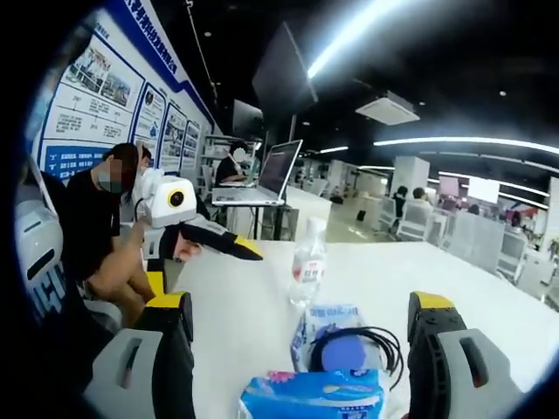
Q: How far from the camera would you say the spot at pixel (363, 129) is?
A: About 169.3 inches from the camera.
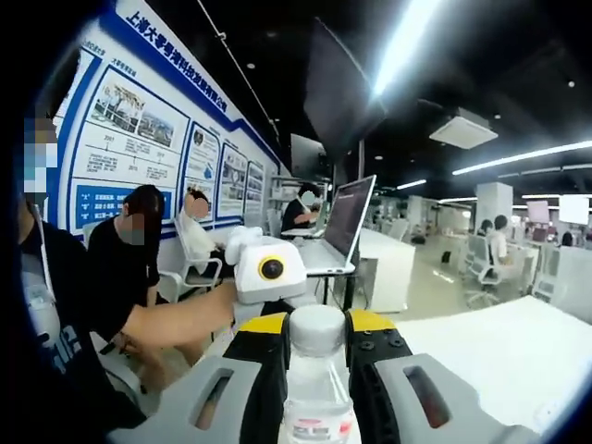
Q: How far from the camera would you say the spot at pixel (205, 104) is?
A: About 64.2 inches from the camera.
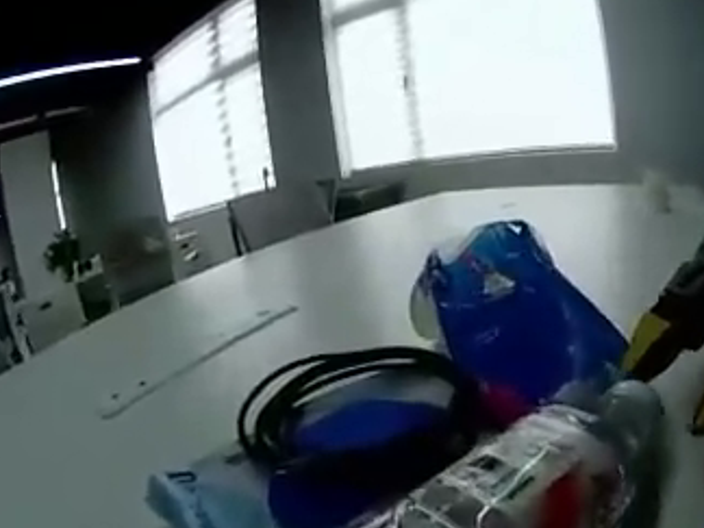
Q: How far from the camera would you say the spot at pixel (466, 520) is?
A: About 4.5 inches from the camera.
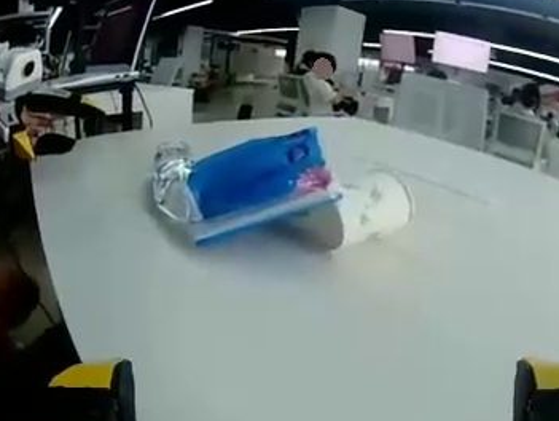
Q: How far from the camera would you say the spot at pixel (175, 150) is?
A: About 16.0 inches from the camera.
